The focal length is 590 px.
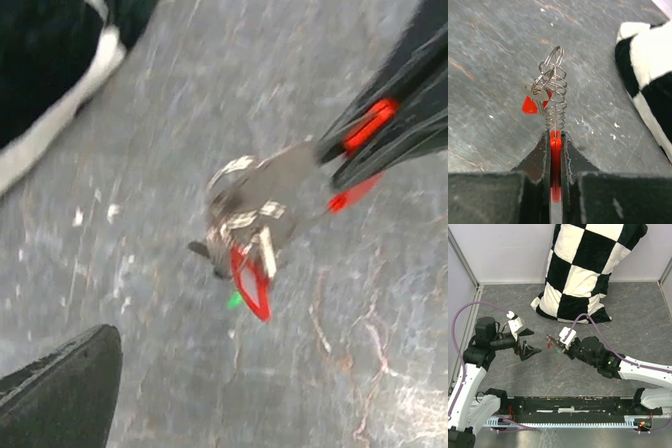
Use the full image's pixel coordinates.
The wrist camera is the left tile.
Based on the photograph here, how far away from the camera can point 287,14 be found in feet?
1.712

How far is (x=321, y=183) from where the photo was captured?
21.7 cm

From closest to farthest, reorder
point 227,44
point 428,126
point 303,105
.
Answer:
point 428,126 → point 303,105 → point 227,44

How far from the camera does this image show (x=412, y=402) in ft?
1.182

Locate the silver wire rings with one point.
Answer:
(249, 201)

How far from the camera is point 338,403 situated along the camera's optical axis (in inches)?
14.30

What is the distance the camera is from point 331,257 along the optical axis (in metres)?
0.411

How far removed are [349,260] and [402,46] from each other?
23.7cm

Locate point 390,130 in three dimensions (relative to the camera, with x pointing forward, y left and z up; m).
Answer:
(0.199, -0.058, 0.032)

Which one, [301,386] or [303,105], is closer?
[301,386]

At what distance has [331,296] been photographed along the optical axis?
1.303ft

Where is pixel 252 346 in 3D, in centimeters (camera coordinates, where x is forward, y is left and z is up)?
(38.4, -2.0, -8.2)

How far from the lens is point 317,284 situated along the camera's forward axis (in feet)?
1.317

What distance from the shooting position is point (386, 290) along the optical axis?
1.303 feet

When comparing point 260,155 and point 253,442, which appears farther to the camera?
point 260,155

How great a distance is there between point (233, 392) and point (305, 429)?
5.2 cm

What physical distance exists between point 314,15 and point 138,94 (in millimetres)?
171

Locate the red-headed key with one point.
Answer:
(252, 281)

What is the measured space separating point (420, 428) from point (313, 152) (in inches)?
9.01
